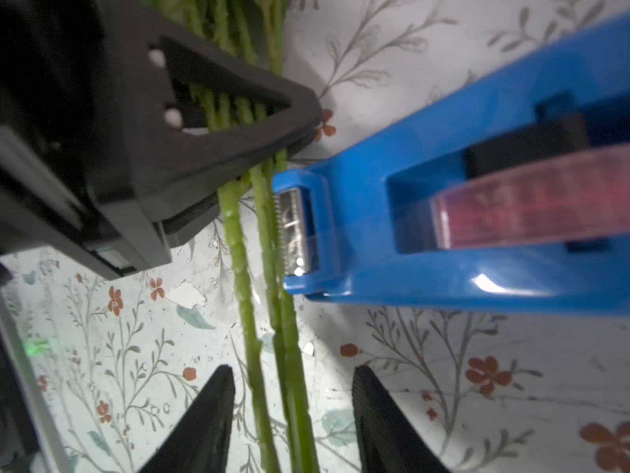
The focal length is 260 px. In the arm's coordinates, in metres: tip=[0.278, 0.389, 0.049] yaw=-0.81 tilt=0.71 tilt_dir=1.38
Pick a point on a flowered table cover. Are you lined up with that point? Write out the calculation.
Flowered table cover: at (521, 393)
Going straight down, the gripper lands at: (294, 382)
Gap right in the image ≈ 0.071 m
Gap up in the image ≈ 0.000 m
Image right, in the arm's axes = (cos(yaw), sin(yaw)) = (cos(-0.81), sin(-0.81)) = (0.689, -0.724)
Image up, in the arm's axes = (-sin(yaw), cos(yaw)) = (0.724, 0.689)
Move = gap right × image right + gap up × image up = 0.071 × (0.689, -0.724) + 0.000 × (0.724, 0.689) = (0.049, -0.051) m
New position = tip + move = (0.278, 0.389) + (0.049, -0.051) = (0.327, 0.338) m
Distance to move = √(0.049² + (-0.051)²) = 0.071 m
Lined up (within 0.02 m)? 0.071 ≥ 0.02, so no
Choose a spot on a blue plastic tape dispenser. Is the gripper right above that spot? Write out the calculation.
Blue plastic tape dispenser: at (502, 204)
Going straight down, the gripper lands at: (294, 382)
Gap right in the image ≈ 0.057 m
Gap up in the image ≈ 0.052 m
Image right, in the arm's axes = (cos(yaw), sin(yaw)) = (cos(-0.81), sin(-0.81)) = (0.689, -0.724)
Image up, in the arm's axes = (-sin(yaw), cos(yaw)) = (0.724, 0.689)
Move = gap right × image right + gap up × image up = 0.057 × (0.689, -0.724) + 0.052 × (0.724, 0.689) = (0.077, -0.005) m
New position = tip + move = (0.278, 0.389) + (0.077, -0.005) = (0.355, 0.384) m
Distance to move = √(0.077² + (-0.005)²) = 0.077 m
Lined up (within 0.02 m)? 0.077 ≥ 0.02, so no
